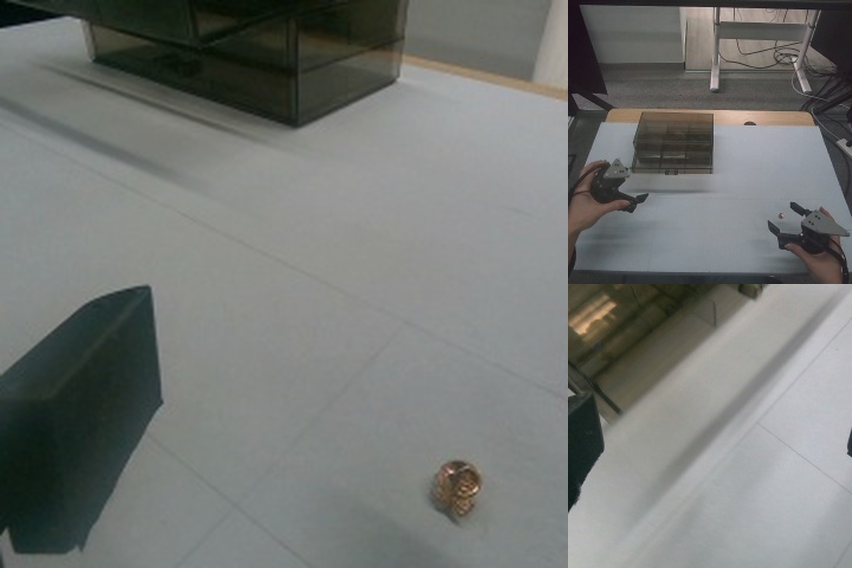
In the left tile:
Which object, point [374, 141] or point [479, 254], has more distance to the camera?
Between point [374, 141] and point [479, 254], the more distant from the lens is point [374, 141].
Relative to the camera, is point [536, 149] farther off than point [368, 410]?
yes
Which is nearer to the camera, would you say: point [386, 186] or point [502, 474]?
When point [386, 186] and point [502, 474] are compared by distance to the camera, the closer is point [502, 474].
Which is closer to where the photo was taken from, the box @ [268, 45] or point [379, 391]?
Looking at the box @ [268, 45] and point [379, 391], the camera sits closer to point [379, 391].
